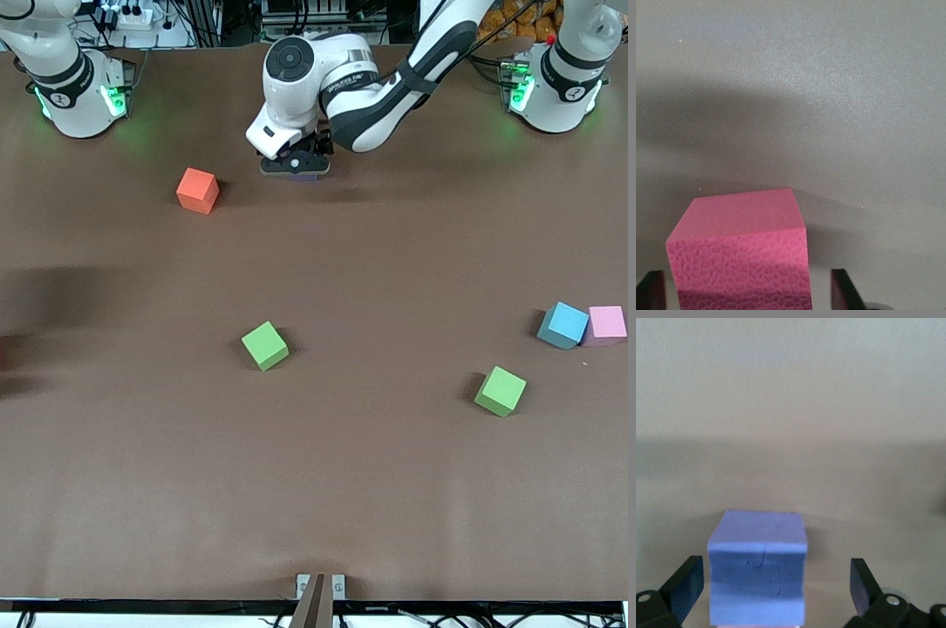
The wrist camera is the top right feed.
**What's the depth to the red foam cube seen at 743,278? Report lengths in centimeters. Format: JSON**
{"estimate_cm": 13}

**Distance of pixel 760,169 from the lens? Report lengths in centimeters. Format: JSON**
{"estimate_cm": 18}

**How far into the scene is pixel 670,72, counting from the camera? Report lengths in centimeters. Format: JSON**
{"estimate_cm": 16}

**Would you say pixel 904,261 lies more than 50 centimetres from where the camera is? Format: JSON**
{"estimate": false}

**need distance the red foam cube seen at 743,278 to pixel 879,16
Report lengths in centimeters. Format: JSON**
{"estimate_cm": 15}

